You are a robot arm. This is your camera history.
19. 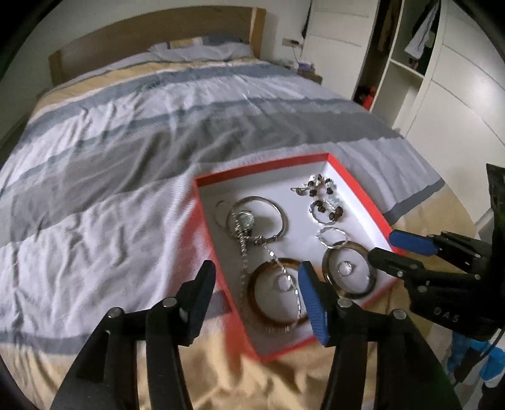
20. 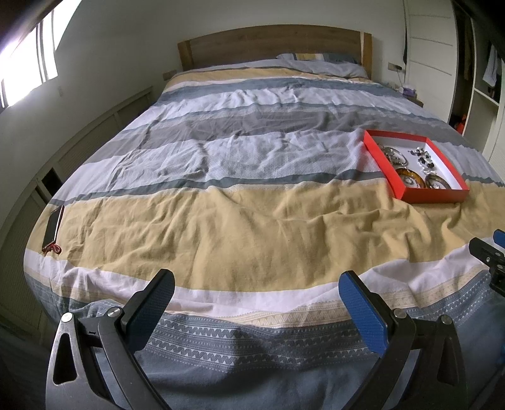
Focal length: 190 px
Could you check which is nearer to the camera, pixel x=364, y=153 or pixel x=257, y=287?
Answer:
pixel x=257, y=287
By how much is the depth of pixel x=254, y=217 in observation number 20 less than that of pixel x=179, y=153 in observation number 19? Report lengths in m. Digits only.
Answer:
0.041
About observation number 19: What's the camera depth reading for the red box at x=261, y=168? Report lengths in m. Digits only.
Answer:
0.248
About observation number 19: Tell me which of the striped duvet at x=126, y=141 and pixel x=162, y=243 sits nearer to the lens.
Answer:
pixel x=162, y=243
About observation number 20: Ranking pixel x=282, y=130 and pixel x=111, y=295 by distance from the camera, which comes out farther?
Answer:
pixel x=282, y=130
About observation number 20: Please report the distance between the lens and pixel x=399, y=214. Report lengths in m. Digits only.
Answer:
0.234
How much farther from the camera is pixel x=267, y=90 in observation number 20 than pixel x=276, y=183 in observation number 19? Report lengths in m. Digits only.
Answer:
0.516
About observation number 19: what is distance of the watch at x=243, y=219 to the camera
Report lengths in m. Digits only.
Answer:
0.233
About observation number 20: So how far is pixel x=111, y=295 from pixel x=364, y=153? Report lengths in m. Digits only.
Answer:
0.502
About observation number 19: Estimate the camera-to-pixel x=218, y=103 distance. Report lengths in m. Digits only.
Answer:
0.437
